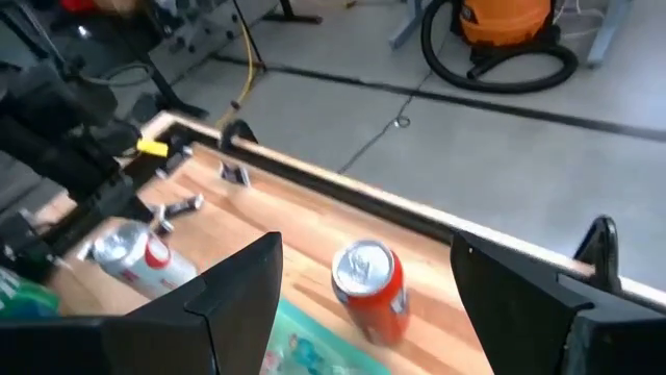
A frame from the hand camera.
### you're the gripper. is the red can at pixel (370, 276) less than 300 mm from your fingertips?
Yes

